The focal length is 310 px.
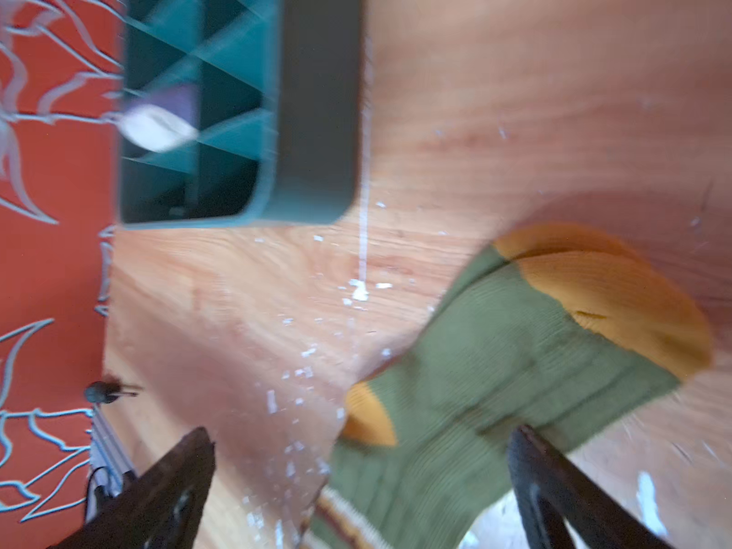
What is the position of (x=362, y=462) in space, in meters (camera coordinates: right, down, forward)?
(-0.003, 0.115, 0.205)

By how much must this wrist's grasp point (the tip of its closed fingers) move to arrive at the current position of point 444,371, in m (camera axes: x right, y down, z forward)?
(0.047, 0.004, 0.081)

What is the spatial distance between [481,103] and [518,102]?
1.9 centimetres

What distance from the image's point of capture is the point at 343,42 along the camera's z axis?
0.632 feet

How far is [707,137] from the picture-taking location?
0.121m

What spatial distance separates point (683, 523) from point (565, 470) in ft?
0.343

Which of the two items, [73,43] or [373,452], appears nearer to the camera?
[373,452]

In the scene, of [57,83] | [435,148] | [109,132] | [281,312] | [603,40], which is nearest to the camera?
[603,40]

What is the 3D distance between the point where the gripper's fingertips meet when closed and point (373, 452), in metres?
0.122

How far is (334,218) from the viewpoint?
8.54 inches

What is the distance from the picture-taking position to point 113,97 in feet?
1.818

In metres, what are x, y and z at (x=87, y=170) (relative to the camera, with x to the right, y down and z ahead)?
(-0.505, -0.177, 0.545)

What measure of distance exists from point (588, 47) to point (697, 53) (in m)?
0.038

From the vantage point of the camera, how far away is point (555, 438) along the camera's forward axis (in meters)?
0.146

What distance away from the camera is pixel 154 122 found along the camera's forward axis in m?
0.248

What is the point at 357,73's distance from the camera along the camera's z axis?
0.683 feet

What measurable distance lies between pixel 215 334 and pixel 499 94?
0.331 metres

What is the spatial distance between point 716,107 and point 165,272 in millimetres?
506

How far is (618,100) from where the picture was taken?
136 mm

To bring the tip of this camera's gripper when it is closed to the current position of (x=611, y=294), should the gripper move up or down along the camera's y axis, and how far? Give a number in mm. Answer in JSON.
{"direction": "up", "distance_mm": 40}

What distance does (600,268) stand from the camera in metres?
0.125

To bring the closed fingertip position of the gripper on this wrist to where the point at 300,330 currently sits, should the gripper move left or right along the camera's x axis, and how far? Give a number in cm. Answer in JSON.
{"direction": "left", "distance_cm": 5.3}

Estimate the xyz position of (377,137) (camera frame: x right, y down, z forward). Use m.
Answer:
(0.008, -0.089, 0.212)

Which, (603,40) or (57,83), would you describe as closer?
(603,40)

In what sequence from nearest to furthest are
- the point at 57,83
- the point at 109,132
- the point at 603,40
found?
1. the point at 603,40
2. the point at 57,83
3. the point at 109,132

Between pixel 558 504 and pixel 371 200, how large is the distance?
17.7cm

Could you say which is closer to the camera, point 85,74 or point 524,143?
point 524,143
